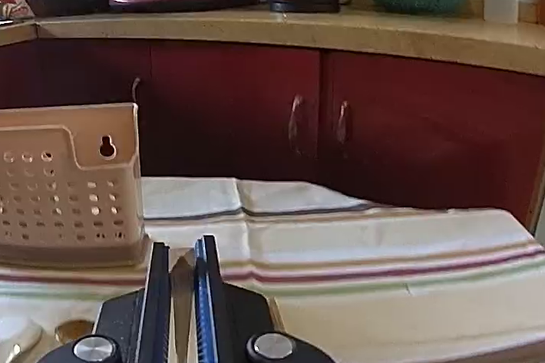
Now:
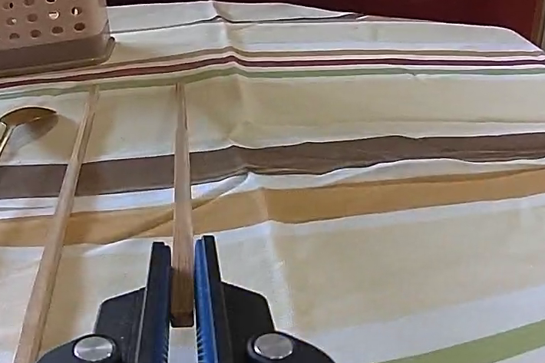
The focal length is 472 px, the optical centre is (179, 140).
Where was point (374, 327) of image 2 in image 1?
out of view
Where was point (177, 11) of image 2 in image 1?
[203, 191]
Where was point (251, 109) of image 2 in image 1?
hidden
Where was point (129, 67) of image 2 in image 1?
hidden
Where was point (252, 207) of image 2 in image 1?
out of view
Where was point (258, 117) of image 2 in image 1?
hidden
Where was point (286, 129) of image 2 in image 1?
hidden
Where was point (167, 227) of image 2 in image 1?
out of view
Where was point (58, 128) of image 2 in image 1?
hidden
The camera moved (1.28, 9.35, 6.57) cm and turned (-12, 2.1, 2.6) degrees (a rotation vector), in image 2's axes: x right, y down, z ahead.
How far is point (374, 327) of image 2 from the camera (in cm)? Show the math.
Match in image 1: out of view, so can't triangulate
Estimated depth ≈ 15.0 cm
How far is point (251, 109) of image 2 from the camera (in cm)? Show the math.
Match in image 1: hidden, so can't triangulate
Estimated depth ≈ 29.3 cm
